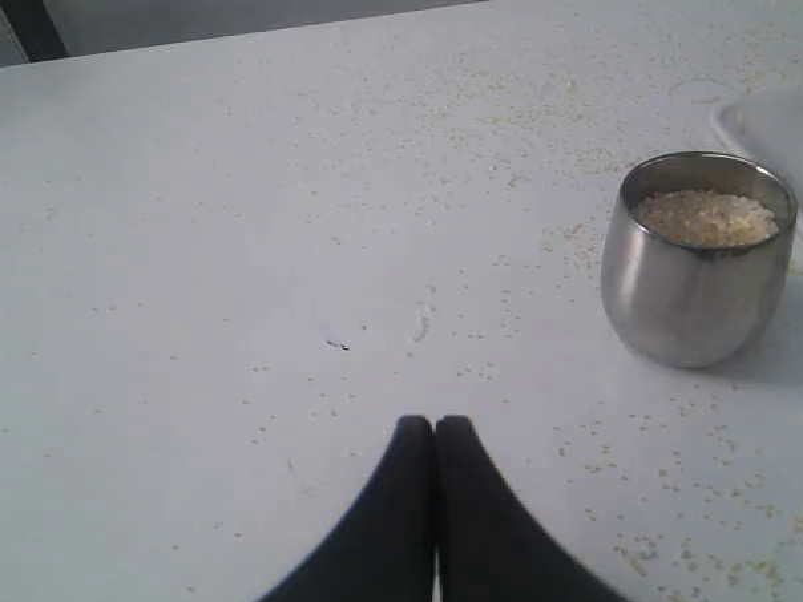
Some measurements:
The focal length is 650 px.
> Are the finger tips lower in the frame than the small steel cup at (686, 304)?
yes
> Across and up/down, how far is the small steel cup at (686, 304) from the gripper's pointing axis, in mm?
103mm right, 26mm down
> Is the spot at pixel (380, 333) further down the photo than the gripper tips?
no
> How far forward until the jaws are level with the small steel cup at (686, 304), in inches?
~5.6in
